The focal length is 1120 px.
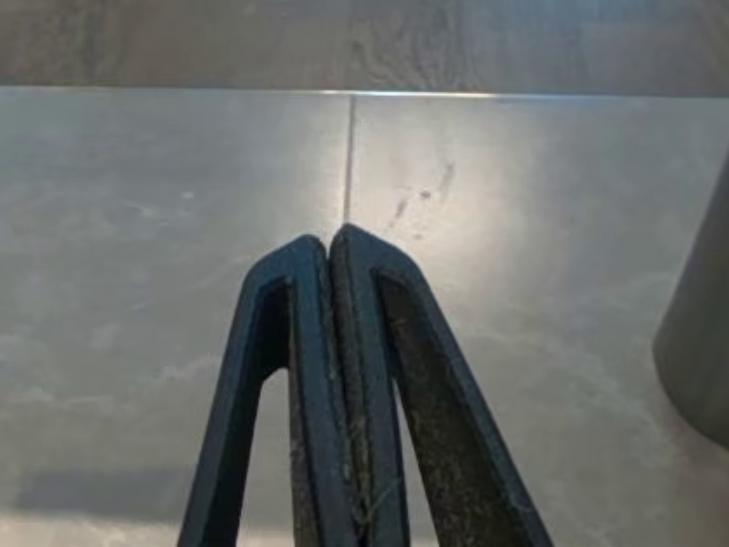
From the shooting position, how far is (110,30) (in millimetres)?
1217

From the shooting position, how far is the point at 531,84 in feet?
3.829

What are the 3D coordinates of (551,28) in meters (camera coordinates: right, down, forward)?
(0.193, -0.257, 1.226)

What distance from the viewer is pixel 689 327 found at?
87.9 centimetres

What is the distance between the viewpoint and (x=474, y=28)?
1224 millimetres

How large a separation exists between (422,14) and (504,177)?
0.875 feet

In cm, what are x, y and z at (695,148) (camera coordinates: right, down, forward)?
(30.9, -11.7, 110.6)

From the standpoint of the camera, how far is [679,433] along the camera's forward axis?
0.890m

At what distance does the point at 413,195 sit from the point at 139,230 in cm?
25.5

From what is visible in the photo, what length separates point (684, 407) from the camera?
2.965 feet

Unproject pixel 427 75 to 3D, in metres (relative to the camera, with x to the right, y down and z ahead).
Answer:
(0.061, -0.201, 1.172)

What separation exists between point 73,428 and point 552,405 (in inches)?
14.97

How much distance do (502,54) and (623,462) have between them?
1.633ft

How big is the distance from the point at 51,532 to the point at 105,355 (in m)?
0.168

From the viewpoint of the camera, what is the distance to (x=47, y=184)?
105.3cm

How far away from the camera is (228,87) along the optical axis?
115.5 centimetres

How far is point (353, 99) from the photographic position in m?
1.142
